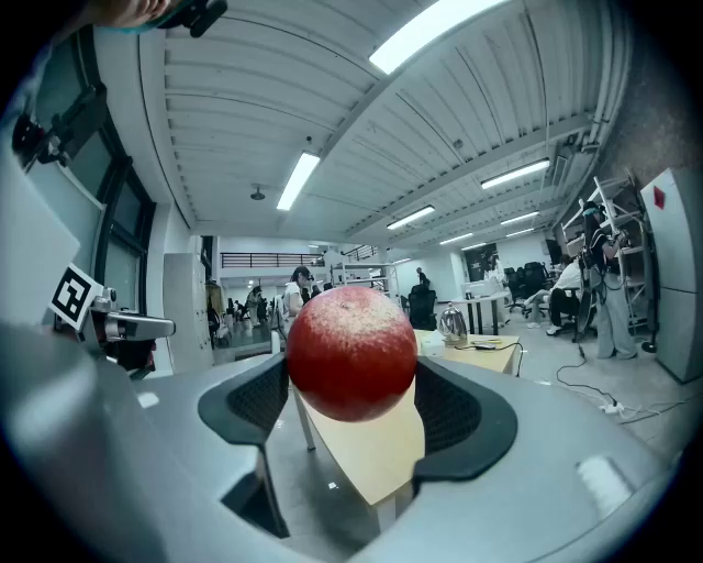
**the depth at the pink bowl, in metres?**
can't see any pink bowl

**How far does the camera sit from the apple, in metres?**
about 0.06 metres

